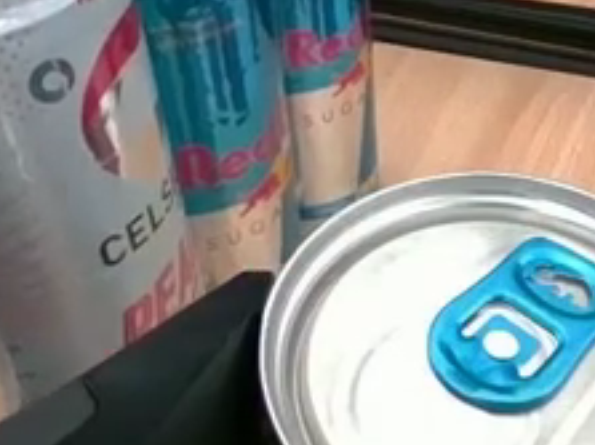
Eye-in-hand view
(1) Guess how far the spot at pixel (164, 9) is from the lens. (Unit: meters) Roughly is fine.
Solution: 0.19 m.
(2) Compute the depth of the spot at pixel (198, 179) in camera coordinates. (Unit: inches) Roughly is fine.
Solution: 8 in.
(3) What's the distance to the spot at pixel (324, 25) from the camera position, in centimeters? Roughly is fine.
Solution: 25 cm.
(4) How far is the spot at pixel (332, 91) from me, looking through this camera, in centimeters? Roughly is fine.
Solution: 26 cm.
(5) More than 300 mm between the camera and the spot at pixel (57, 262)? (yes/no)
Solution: No.
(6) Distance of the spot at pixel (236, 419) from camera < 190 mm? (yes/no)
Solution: Yes.
